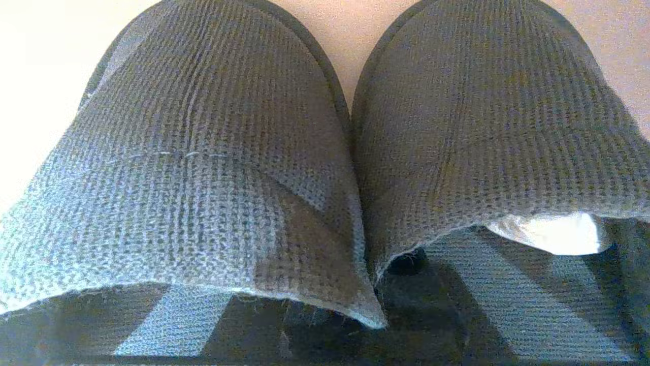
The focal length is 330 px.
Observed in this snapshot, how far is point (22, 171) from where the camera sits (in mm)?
145

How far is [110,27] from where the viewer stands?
150 millimetres
